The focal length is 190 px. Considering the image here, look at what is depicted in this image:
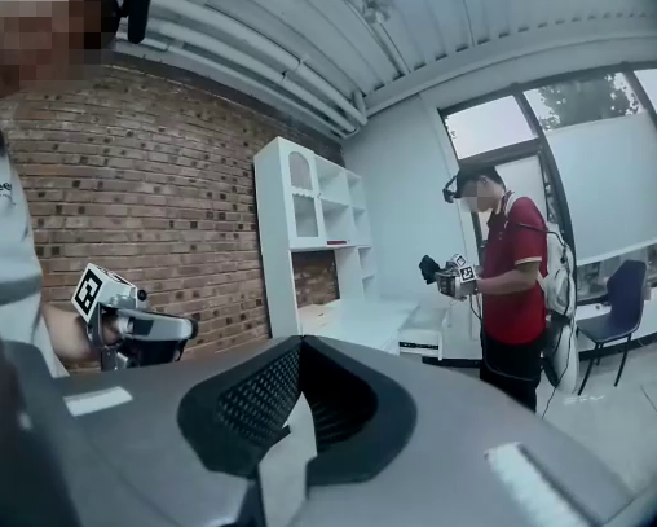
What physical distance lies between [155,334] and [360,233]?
158.4 cm

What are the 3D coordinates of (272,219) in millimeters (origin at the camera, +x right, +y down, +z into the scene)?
(-308, -240, 1021)

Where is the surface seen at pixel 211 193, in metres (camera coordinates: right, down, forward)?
(-0.652, -0.384, 0.931)

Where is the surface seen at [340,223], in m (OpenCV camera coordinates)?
(0.100, -0.316, 1.527)

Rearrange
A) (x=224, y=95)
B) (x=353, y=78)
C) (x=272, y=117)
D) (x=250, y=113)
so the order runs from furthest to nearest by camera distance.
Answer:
(x=353, y=78)
(x=272, y=117)
(x=250, y=113)
(x=224, y=95)

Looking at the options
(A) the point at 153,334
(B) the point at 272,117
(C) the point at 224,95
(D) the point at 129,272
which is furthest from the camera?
(B) the point at 272,117

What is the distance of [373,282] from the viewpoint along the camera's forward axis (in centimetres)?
171.3

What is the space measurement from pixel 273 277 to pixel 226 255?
0.954 ft

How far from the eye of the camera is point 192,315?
0.830m

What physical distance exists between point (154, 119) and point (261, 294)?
1.205 meters

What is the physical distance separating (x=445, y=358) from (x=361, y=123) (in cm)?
245.1

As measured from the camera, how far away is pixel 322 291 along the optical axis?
1615 millimetres

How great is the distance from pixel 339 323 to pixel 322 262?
1.859ft

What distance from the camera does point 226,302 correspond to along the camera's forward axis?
3.231 feet

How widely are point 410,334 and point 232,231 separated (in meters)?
1.165

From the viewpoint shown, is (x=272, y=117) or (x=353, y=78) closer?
(x=272, y=117)

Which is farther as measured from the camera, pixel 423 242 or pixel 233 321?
pixel 423 242

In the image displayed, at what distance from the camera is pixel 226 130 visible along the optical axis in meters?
0.994

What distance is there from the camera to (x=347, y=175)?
1548 mm

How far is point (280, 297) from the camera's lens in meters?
1.036

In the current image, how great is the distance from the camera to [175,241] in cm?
78.1

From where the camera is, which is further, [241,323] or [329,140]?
[329,140]

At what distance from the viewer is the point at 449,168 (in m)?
1.528
